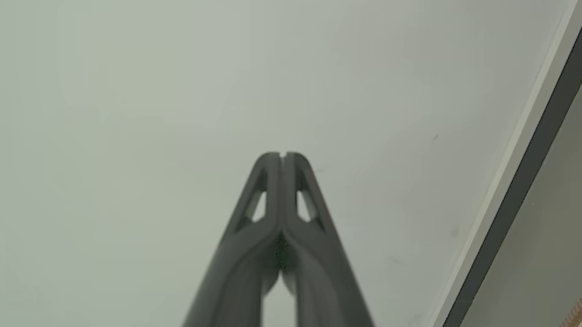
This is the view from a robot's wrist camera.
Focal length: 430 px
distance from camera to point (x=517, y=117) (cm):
66.6
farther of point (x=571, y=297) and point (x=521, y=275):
point (x=521, y=275)
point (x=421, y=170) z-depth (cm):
71.3
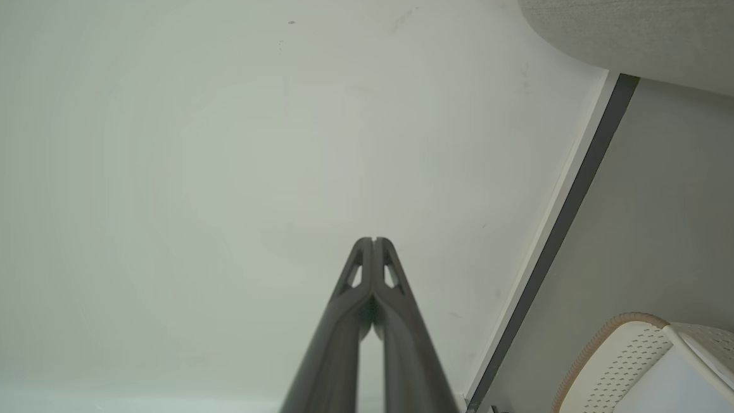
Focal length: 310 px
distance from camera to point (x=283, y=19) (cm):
47.9
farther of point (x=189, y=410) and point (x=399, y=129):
point (x=189, y=410)
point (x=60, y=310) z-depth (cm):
72.2
